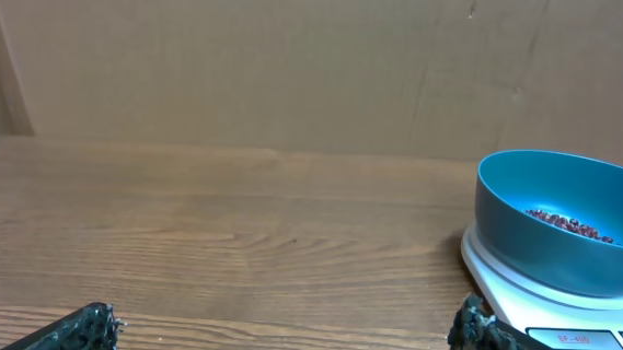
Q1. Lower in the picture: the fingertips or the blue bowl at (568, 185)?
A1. the fingertips

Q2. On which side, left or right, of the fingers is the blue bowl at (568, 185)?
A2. right

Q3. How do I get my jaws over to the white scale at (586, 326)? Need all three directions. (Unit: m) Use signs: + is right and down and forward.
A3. [+0.235, +0.141, +0.135]

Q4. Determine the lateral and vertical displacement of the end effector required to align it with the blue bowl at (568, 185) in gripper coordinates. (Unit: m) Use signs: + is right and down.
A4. [+0.294, +0.079]

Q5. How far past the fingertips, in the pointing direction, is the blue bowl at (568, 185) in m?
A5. 0.269

